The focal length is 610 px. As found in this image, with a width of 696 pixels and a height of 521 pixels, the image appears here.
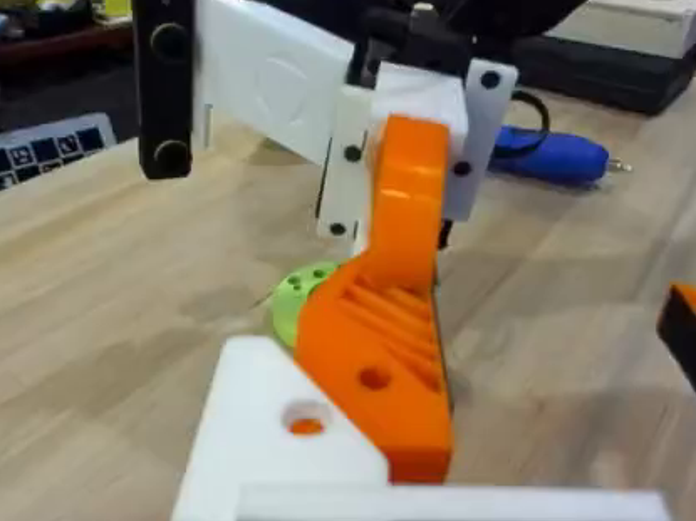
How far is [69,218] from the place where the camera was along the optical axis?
1.846ft

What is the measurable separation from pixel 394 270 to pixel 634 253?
1.290 ft

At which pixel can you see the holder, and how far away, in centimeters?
(270,449), 15.4 centimeters

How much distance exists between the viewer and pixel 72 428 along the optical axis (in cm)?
36.7

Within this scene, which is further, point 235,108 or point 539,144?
point 539,144

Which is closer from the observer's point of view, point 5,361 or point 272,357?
point 272,357

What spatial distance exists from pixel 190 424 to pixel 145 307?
12.3cm

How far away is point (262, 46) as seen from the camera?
11.33 inches

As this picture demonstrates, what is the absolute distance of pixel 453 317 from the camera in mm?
439

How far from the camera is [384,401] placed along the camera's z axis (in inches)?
5.54

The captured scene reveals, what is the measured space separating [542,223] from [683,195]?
162 millimetres

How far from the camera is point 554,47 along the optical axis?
0.79 metres

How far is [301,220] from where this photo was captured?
55.3 cm

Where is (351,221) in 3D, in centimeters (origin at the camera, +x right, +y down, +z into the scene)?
(0.2, -1.7, 27.6)

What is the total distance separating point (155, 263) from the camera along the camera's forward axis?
1.645ft

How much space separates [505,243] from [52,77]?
144.55 inches

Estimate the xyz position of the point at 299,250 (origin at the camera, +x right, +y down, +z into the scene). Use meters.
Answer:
(-0.040, -0.008, 0.513)

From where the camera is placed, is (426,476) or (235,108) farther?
(235,108)
